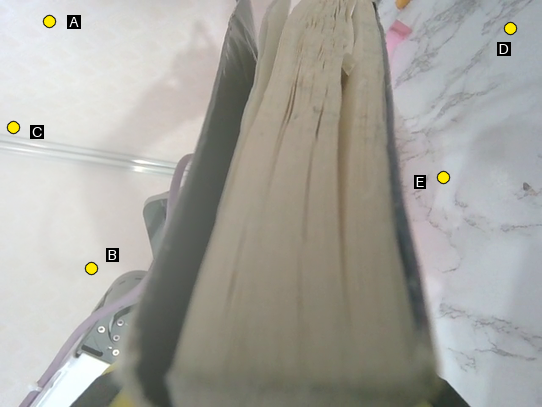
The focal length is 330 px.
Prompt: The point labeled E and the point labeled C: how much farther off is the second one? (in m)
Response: 0.400

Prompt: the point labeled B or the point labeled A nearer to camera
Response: point labeled A

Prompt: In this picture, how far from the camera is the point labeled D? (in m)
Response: 0.287

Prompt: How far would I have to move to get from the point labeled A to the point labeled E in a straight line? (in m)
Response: 0.587

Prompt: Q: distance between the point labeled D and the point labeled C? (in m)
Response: 0.902

